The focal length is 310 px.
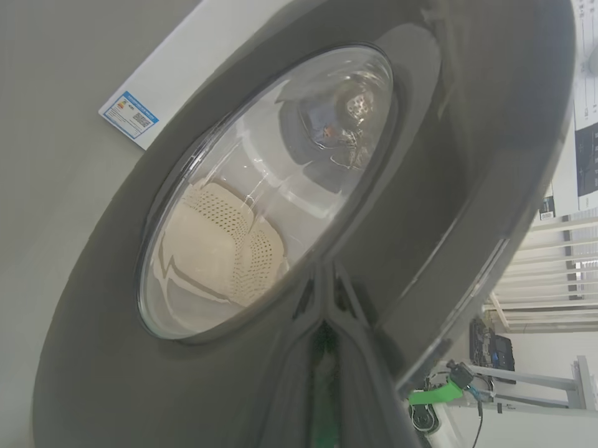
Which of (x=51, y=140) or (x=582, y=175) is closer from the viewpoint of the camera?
(x=582, y=175)

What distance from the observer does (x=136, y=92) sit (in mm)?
527

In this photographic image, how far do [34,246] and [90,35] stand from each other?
16.54 inches

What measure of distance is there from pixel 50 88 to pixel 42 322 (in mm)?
399

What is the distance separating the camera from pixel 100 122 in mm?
610

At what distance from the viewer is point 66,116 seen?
57.1 centimetres

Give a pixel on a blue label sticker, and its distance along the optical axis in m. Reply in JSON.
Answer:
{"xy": [129, 116], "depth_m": 0.583}

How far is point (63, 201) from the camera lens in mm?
542

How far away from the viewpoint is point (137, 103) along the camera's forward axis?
54.8 centimetres

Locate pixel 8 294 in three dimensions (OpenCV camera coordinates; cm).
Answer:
(-41.8, 10.2, 46.4)

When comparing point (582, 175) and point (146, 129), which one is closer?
point (582, 175)

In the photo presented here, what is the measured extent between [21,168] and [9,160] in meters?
0.020

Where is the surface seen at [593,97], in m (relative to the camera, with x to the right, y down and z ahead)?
(0.361, -0.157, 0.318)

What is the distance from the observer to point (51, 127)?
1.811 ft

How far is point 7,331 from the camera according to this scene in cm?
45.3

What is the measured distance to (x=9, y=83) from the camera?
516 mm

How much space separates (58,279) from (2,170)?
188 mm

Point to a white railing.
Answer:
(558, 267)
